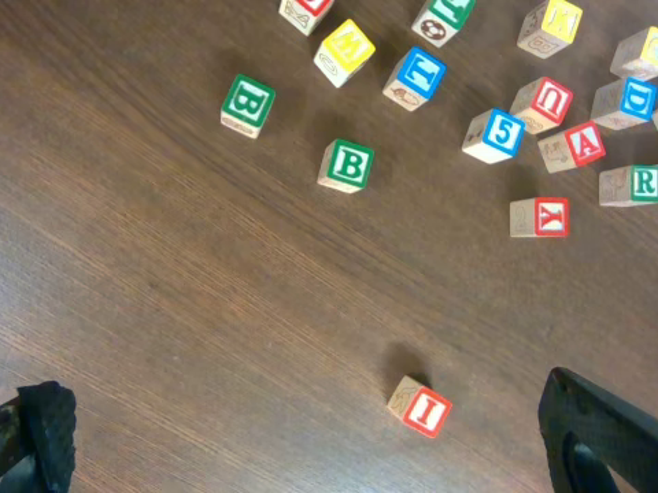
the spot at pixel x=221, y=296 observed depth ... 33.2 centimeters
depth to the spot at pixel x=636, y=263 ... 42.0 centimeters
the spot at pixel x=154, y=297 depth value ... 32.1 centimeters
